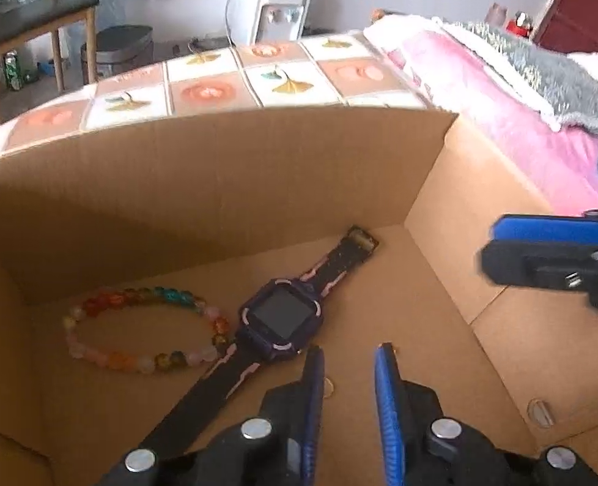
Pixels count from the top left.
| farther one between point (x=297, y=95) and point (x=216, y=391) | Point (x=297, y=95). |
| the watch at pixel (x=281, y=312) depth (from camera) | 21.7 cm. |
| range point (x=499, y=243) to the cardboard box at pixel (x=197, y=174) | 15.0 cm. |
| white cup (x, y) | Not visible. |
